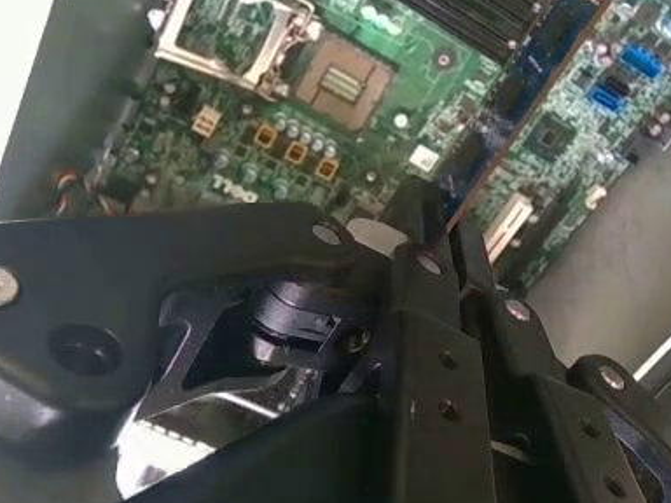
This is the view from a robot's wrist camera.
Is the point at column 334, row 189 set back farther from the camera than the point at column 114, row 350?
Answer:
Yes.
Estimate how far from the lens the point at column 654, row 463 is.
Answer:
About 9.7 cm.
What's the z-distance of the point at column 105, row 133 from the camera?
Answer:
About 38.0 cm.
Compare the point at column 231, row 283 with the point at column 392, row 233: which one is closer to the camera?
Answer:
The point at column 231, row 283.
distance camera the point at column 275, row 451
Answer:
About 7.6 cm.
